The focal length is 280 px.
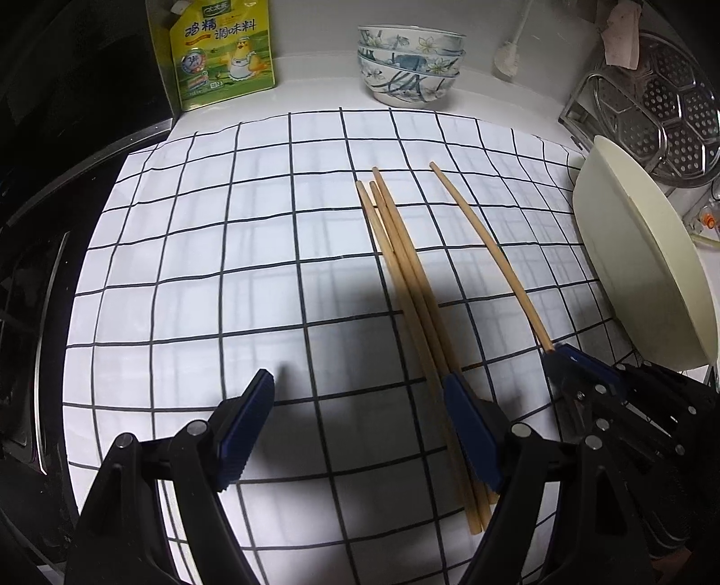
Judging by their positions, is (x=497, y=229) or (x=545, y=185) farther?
(x=545, y=185)

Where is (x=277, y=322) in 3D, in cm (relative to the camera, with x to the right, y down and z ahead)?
(-4.3, 1.1, 14.0)

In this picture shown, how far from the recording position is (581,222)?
7.49 inches

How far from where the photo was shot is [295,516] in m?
0.100

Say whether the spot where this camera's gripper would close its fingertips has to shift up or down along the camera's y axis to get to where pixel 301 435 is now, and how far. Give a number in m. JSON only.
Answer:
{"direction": "down", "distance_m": 0.029}

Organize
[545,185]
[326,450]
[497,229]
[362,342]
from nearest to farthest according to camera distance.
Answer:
1. [326,450]
2. [362,342]
3. [497,229]
4. [545,185]

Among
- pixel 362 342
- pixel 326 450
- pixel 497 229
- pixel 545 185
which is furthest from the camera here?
pixel 545 185

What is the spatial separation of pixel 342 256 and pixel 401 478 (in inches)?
4.94

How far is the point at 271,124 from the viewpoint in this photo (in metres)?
0.195

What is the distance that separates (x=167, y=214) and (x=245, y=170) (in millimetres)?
69

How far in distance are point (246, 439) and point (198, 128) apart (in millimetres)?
304

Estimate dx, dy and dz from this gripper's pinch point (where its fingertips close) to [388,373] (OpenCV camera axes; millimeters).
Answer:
(15, 2, 5)

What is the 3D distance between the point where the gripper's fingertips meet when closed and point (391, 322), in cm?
3.4

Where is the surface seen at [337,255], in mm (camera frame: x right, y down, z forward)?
(-13, -27, 160)

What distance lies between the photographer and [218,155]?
18.4cm

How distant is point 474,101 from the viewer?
0.304m

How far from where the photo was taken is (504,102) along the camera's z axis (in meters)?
0.328

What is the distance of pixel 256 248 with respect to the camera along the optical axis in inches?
6.17

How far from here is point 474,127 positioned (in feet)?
0.735

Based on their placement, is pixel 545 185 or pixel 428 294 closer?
pixel 428 294

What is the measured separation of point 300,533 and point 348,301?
0.126 metres

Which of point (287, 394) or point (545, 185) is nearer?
point (287, 394)

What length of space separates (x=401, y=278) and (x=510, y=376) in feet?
0.288

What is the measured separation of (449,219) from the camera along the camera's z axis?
0.182m

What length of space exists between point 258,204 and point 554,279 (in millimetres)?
225

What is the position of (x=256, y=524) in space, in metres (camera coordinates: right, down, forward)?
(-0.050, 0.109, 0.095)

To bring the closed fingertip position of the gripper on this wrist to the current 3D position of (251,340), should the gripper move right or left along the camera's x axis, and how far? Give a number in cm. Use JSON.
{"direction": "left", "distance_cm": 5.6}
